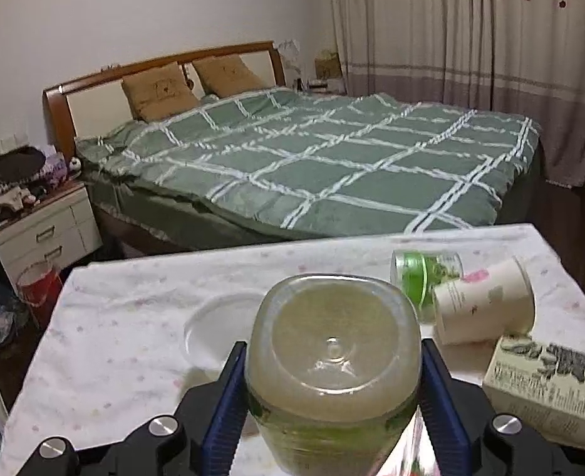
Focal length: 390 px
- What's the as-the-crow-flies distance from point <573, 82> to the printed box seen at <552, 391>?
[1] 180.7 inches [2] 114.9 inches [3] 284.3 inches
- [2]
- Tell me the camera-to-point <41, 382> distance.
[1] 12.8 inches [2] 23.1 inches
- [1]
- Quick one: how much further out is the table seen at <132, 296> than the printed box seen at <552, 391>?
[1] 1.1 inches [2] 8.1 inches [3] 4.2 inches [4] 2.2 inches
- [2]
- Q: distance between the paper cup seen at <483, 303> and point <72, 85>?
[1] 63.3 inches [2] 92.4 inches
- [2]
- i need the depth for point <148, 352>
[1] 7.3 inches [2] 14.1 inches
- [2]
